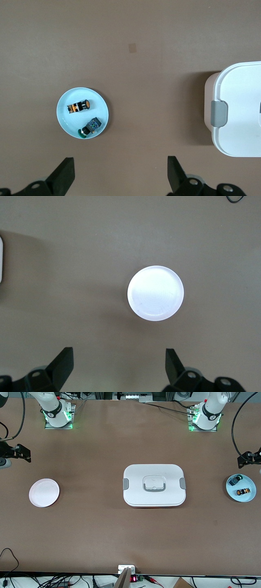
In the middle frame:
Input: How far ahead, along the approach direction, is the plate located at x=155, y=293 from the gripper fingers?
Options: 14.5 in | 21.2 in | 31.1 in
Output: 14.5 in
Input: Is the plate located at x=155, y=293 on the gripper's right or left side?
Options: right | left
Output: right
